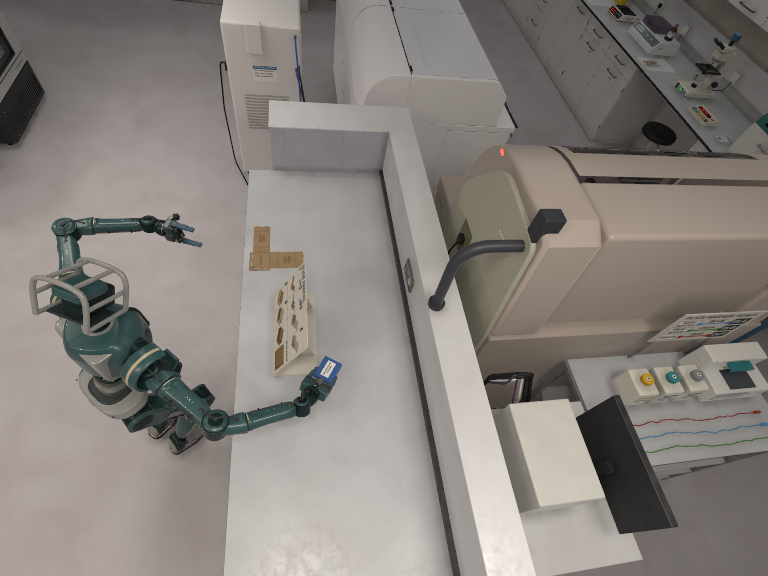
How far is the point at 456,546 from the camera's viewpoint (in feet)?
4.913

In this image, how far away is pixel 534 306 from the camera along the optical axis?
1677mm

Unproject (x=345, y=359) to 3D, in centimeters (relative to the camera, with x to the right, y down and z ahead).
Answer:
(-17.4, 32.3, 188.9)

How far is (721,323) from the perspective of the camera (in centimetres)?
189.6

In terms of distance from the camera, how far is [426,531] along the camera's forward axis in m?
1.551

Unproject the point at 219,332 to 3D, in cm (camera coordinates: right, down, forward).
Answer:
(-111.6, 30.2, 283.7)

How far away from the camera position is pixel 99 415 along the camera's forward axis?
96.04 inches

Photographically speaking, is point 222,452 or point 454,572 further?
point 222,452

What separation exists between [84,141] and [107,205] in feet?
2.756

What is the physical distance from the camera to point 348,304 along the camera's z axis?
2.053 m

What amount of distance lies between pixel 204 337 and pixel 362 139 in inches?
65.03

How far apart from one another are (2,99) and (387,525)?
421.8 centimetres

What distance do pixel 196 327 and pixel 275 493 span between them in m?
1.627

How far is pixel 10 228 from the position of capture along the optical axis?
305.4cm

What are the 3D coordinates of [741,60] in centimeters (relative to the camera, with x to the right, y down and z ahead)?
(321.7, -204.7, 376.2)

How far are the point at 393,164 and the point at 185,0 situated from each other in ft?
15.975

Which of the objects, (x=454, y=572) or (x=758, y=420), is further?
(x=758, y=420)

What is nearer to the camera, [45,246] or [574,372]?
[574,372]

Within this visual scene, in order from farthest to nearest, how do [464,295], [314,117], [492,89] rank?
[492,89] > [314,117] > [464,295]

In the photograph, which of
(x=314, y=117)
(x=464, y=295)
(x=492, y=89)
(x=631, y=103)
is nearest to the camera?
(x=464, y=295)

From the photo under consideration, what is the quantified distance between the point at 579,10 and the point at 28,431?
636.5cm

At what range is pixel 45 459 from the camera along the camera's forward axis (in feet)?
7.471

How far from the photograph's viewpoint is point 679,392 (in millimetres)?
1902
